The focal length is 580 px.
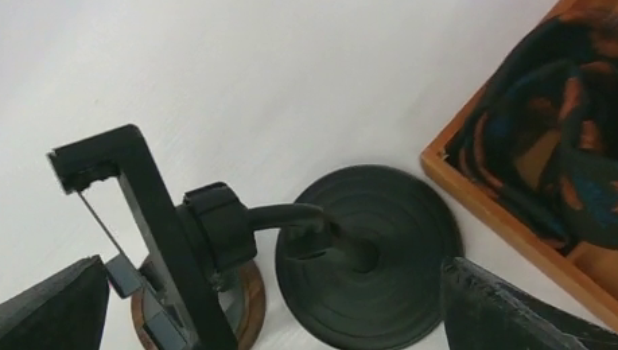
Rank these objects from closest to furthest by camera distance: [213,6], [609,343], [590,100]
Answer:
[609,343]
[590,100]
[213,6]

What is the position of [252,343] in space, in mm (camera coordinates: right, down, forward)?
(-36, 106, 358)

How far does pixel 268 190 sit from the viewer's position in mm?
377

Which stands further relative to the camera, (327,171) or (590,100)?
(327,171)

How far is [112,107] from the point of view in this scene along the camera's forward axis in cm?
42.1

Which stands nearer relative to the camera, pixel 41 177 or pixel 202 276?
pixel 202 276

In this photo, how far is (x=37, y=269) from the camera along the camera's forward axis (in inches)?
16.14

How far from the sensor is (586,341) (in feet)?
0.297

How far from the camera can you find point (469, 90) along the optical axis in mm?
358

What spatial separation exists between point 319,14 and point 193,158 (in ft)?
0.422

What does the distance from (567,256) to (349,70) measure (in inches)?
6.84

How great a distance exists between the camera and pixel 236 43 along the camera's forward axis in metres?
0.405

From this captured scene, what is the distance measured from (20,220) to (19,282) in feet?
0.151

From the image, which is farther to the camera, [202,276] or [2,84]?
[2,84]

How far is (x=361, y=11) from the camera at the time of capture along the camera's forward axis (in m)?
0.387

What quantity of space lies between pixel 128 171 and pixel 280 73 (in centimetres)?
25.2

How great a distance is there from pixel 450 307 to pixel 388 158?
0.738 feet

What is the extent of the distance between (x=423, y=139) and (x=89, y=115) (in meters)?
0.242

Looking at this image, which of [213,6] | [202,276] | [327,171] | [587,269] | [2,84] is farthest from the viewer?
[2,84]

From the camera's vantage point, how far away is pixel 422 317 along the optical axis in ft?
1.080

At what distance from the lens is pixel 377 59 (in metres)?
0.377

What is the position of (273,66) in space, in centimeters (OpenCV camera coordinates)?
(-2.4, -7.2, 39.5)

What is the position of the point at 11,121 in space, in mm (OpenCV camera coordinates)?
(-232, -41, 443)
